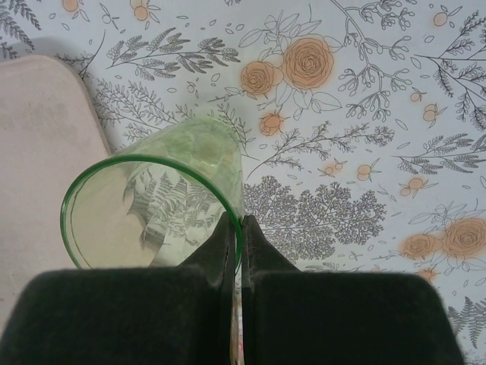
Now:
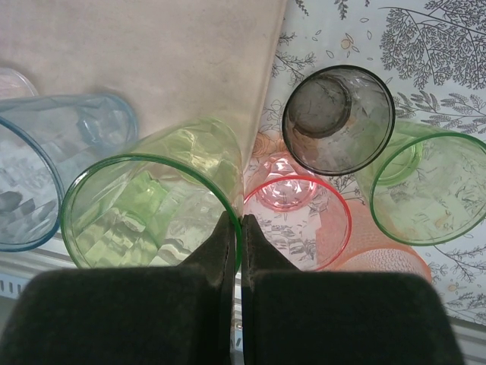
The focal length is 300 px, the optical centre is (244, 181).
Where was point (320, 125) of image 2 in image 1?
hidden
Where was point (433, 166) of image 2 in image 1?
hidden
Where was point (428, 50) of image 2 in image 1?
hidden
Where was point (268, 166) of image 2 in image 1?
hidden
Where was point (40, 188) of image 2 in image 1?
out of view
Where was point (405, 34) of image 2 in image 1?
hidden
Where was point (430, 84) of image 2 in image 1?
hidden
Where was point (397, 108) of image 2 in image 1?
hidden
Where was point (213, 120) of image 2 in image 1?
hidden
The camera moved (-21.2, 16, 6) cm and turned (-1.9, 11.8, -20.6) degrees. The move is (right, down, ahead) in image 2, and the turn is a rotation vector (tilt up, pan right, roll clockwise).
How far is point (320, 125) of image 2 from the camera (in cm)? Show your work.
Match in image 1: hidden, so can't triangulate
Depth ≈ 27.1 cm
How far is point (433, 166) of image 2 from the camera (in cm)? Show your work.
Match in image 1: hidden, so can't triangulate
Depth ≈ 27.1 cm
